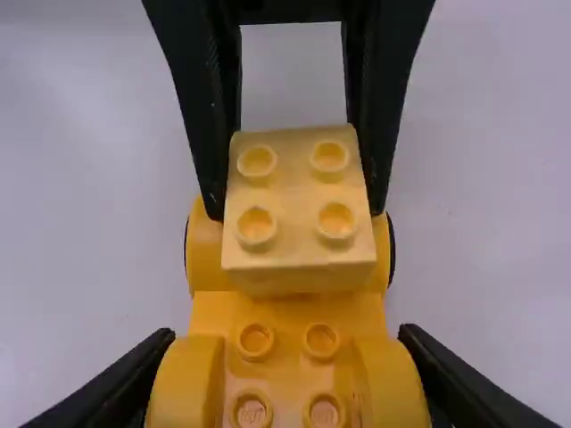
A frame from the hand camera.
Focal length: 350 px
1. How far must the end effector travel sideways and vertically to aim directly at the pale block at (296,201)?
Right: 0.2 centimetres, up: 4.0 centimetres.
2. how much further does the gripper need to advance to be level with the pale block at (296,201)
About 0.7 centimetres.
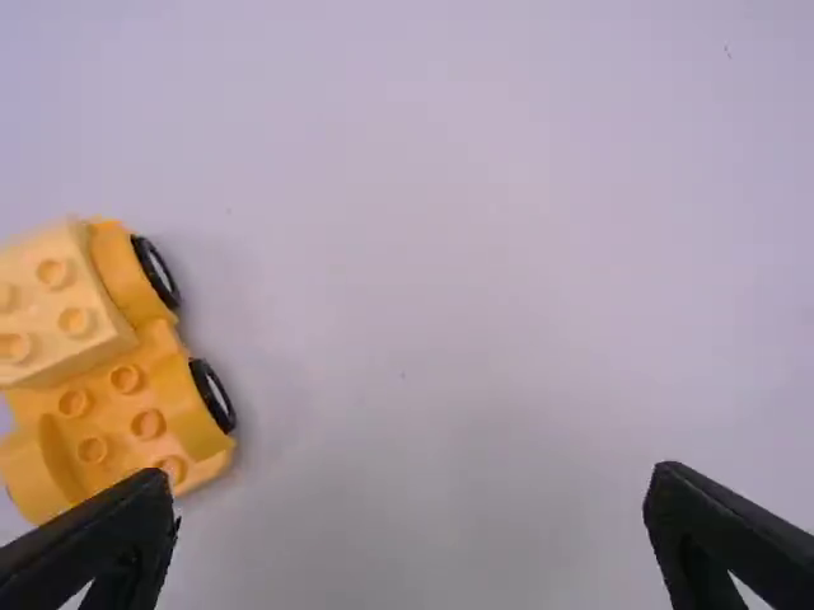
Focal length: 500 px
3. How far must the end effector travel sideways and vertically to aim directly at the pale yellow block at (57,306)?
Left: 10.2 centimetres, up: 1.2 centimetres.
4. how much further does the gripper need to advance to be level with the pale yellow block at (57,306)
About 5.8 centimetres.
